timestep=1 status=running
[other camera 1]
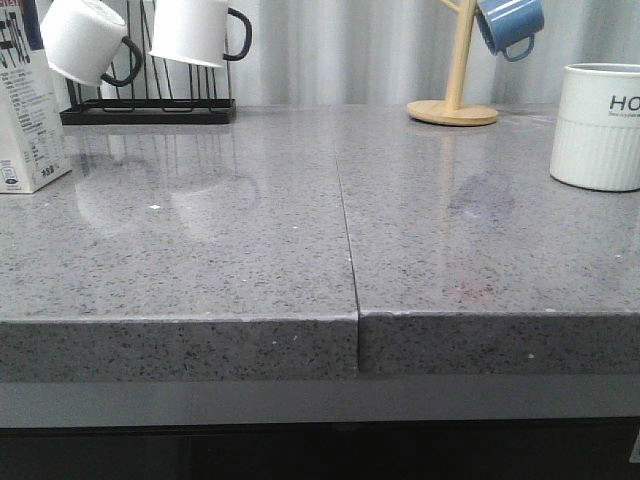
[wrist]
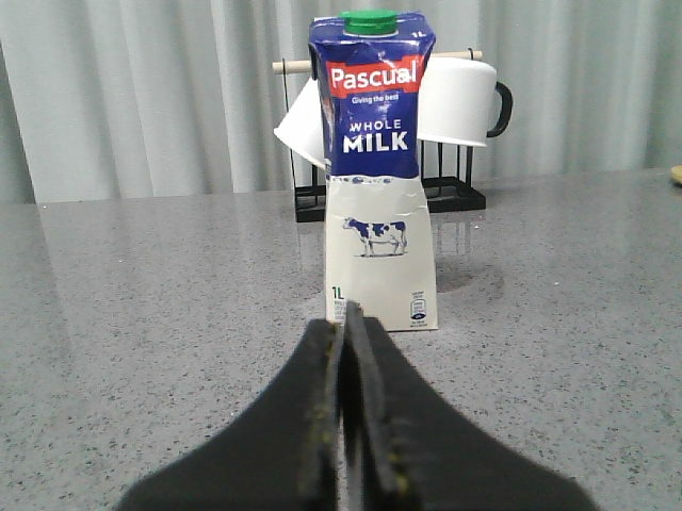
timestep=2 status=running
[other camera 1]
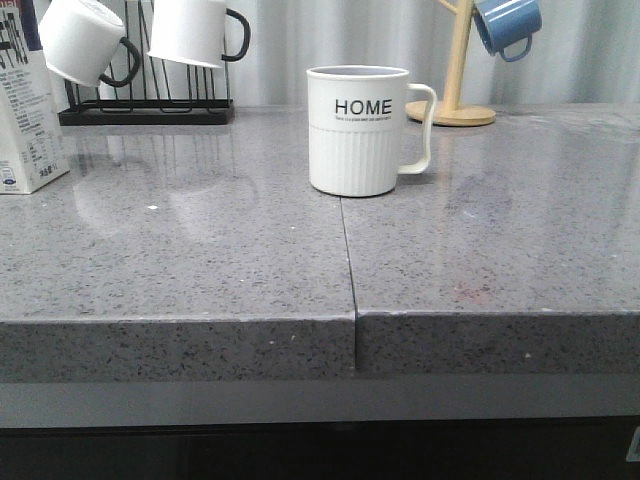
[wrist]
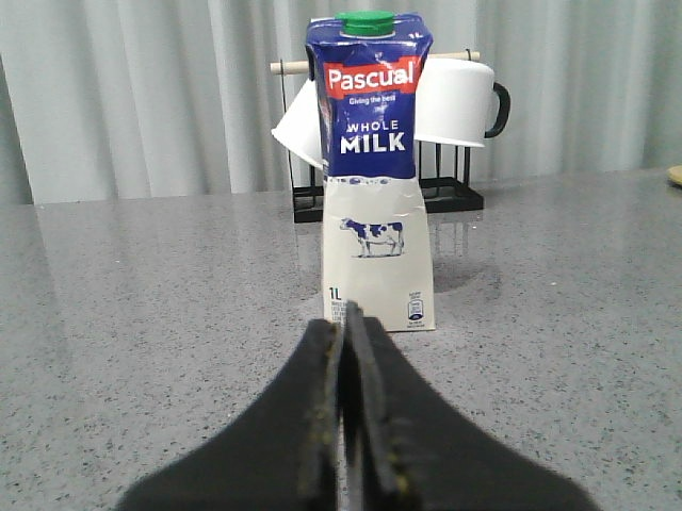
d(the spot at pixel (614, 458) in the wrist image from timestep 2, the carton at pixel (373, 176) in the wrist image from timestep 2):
18.1 cm
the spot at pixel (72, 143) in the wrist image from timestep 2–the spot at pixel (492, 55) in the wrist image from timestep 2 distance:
61.3 cm
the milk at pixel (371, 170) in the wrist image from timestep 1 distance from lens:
30.1 cm
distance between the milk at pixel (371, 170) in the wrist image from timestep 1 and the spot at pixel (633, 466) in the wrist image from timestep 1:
18.9 cm
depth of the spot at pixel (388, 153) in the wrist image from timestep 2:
29.8 cm
